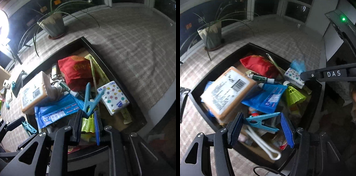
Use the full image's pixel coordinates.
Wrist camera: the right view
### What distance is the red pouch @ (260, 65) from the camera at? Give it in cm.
~24.0 cm

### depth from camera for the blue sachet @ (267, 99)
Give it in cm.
~18.0 cm

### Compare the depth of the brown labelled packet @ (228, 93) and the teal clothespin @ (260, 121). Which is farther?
the brown labelled packet

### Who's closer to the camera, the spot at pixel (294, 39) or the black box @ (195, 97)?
the black box @ (195, 97)

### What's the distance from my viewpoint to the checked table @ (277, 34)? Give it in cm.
~59.3 cm

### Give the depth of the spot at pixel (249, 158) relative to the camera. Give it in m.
~0.143 m

